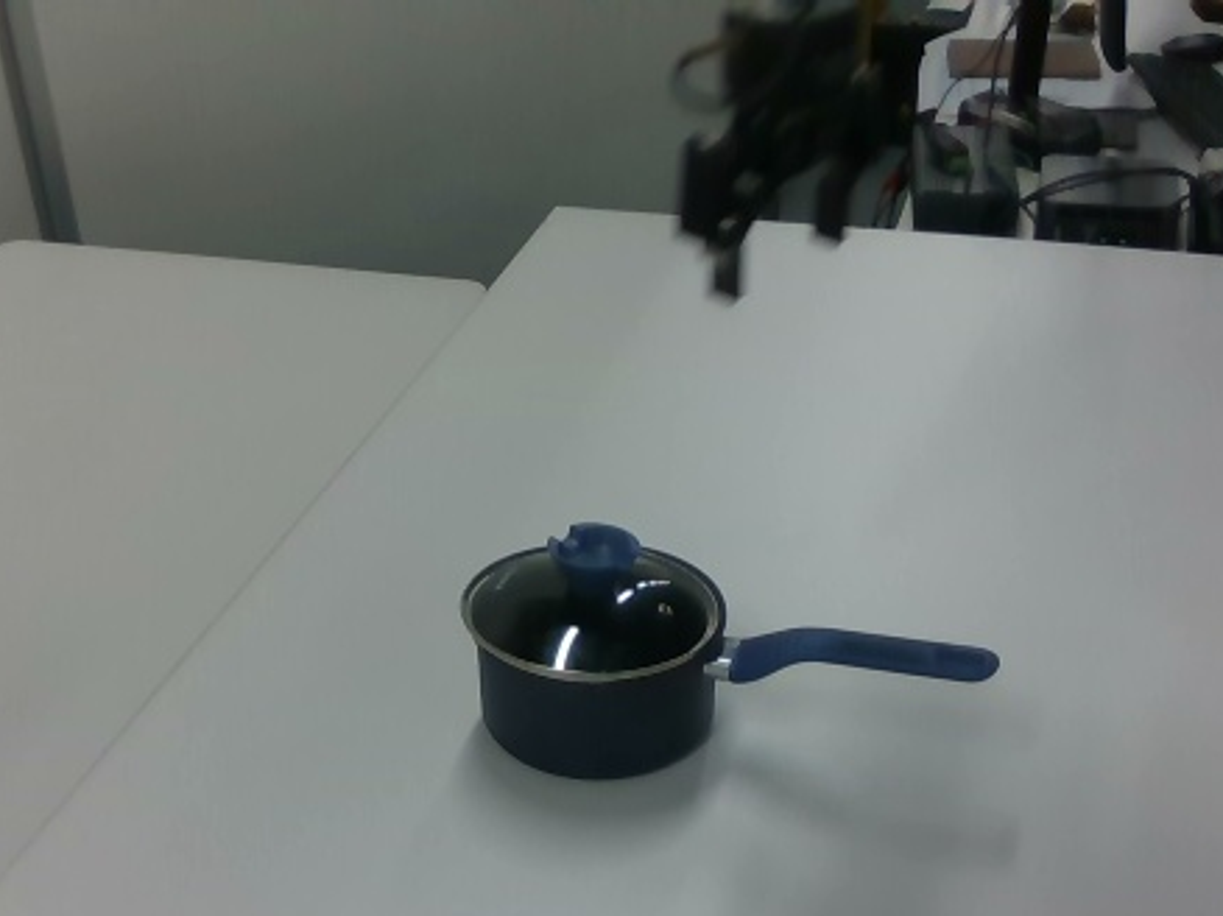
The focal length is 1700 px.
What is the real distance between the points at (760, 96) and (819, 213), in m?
0.14
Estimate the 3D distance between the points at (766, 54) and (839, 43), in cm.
3.9
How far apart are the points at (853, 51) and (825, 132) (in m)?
0.05
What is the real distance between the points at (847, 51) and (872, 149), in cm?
10.8
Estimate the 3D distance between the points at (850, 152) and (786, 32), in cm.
11.6
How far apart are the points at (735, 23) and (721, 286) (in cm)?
14.7
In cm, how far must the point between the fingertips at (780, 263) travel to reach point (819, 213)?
4.6
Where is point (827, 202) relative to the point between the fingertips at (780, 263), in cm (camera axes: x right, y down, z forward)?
3.0, -3.9, 0.5
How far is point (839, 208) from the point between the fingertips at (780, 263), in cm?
4.9
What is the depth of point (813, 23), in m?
0.90
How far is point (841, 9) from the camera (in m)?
0.92
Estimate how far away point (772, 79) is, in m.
0.92
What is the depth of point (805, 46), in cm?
90.7
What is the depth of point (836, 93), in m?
0.93
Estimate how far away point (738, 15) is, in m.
0.92
